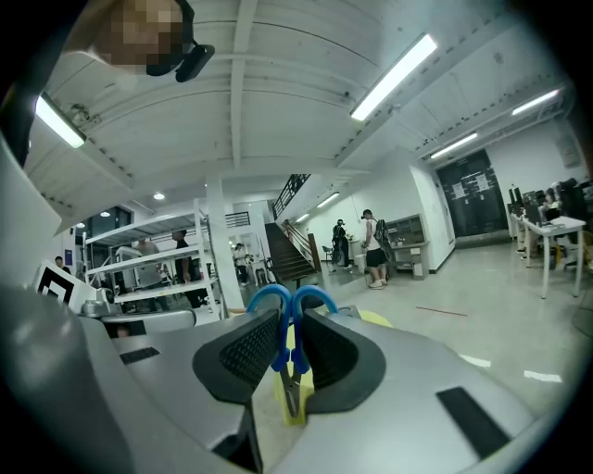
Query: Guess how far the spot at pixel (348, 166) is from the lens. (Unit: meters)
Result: The depth is 2.780 m.
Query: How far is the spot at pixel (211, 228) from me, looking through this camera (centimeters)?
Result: Roughly 173.5 cm from the viewpoint.
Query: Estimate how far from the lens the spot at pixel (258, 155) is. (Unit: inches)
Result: Its depth is about 80.2 in.
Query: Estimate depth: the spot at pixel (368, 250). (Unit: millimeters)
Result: I'd estimate 2585 mm.
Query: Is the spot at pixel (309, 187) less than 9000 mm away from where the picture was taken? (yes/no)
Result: Yes.
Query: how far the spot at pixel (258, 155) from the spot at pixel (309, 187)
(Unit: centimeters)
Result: It comes to 192.7 cm.
